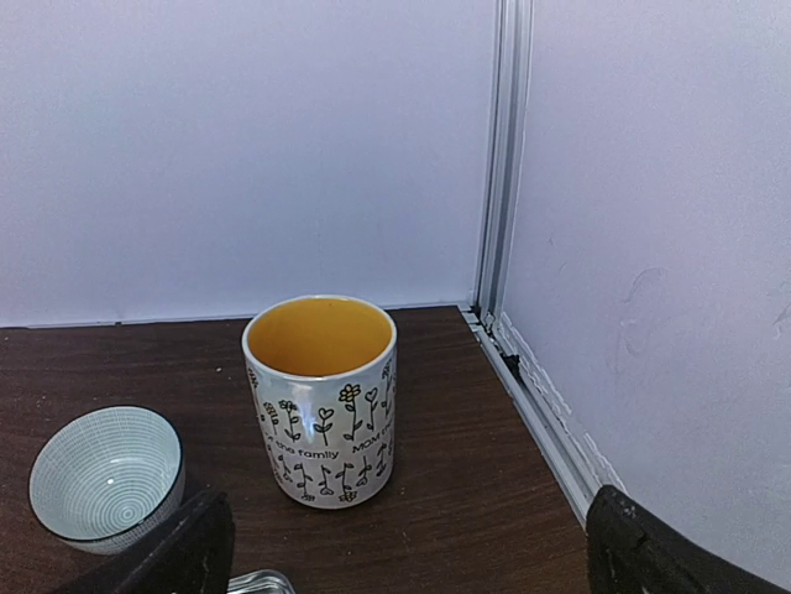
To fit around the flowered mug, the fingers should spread eight centimetres.
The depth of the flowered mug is twenty-seven centimetres.
